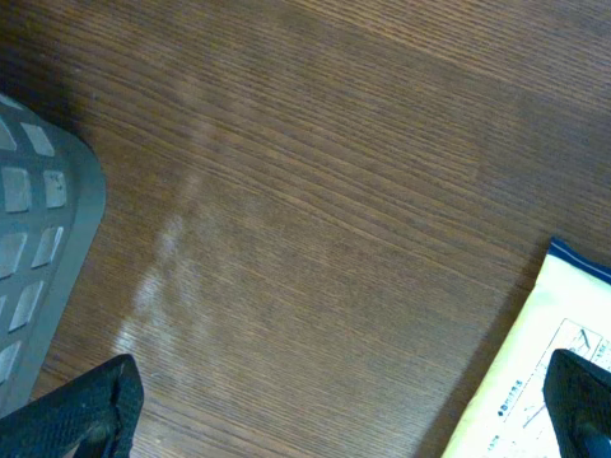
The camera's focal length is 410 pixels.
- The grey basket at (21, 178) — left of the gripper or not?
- Yes.
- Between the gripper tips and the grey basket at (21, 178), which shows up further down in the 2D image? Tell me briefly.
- The gripper tips are further down in the 2D image.
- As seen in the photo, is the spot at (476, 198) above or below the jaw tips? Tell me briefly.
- In the photo, the spot at (476, 198) is above the jaw tips.
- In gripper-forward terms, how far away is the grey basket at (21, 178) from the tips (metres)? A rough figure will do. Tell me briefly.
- Approx. 0.10 m.
